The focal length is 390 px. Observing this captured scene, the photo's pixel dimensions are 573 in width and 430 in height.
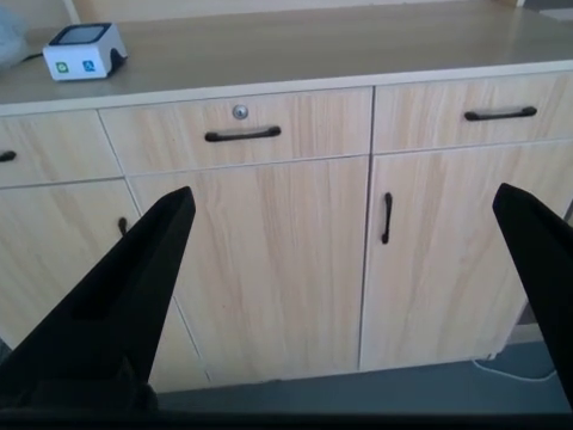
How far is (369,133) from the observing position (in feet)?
2.309

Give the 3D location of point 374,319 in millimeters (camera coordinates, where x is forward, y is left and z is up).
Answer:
(1085, -248, -294)

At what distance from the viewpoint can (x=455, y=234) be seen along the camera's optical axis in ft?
2.920

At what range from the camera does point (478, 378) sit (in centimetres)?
118.3

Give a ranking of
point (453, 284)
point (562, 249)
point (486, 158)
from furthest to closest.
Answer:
point (453, 284) → point (486, 158) → point (562, 249)

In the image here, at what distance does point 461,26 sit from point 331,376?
1.046m

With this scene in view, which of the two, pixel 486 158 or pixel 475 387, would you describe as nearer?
pixel 486 158

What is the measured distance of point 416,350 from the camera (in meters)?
1.212

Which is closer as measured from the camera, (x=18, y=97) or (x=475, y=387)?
(x=18, y=97)

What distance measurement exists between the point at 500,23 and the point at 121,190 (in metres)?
0.876

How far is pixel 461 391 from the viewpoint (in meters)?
1.166

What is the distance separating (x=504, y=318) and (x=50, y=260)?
119.4cm

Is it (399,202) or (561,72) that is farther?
(399,202)

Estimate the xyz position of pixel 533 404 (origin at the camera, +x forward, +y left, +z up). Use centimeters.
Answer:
(110.0, -73.1, -56.2)

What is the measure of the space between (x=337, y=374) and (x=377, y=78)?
95.6 centimetres

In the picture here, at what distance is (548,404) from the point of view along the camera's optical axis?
1094mm

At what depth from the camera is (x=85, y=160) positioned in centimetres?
70.6

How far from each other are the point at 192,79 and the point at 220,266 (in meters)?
0.414

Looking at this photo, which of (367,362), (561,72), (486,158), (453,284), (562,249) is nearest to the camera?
(562,249)

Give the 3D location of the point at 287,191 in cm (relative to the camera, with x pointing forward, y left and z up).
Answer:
(77.3, -0.3, 4.5)

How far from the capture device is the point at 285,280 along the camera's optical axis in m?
0.942

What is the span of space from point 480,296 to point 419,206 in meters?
0.412

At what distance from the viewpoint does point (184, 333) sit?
105.8 cm
